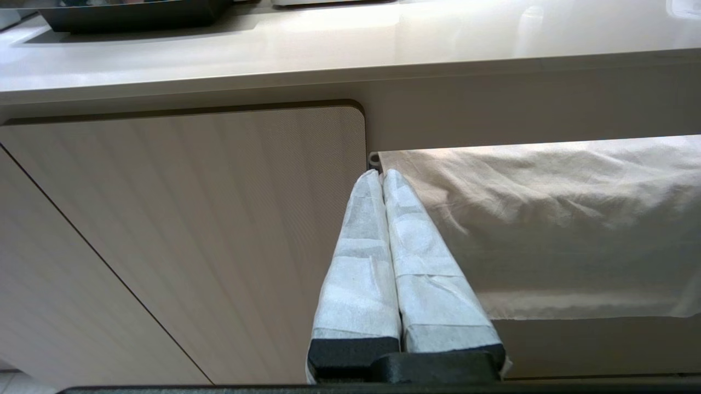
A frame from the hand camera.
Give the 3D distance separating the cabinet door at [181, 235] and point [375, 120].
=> 13 inches
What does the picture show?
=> A gripper with white-wrapped fingers points toward pale cabinet panels and a hanging cloth beneath a glossy countertop.
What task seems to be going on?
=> Possibly opening a cabinet door
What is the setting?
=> Cabinets under a pale countertop
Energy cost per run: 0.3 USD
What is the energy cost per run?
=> 0.3 USD
